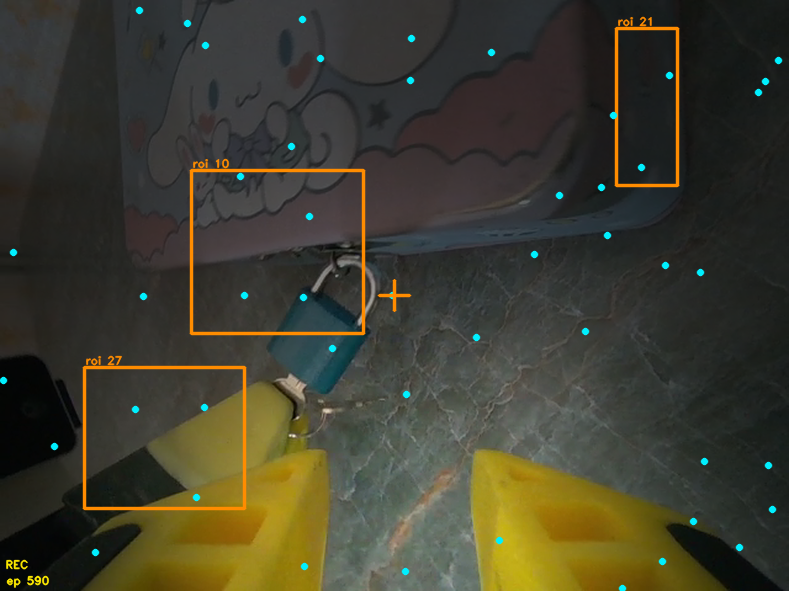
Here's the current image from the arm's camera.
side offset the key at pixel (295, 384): 1.3 inches to the left
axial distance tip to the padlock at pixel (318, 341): 2.1 inches
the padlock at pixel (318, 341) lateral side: left
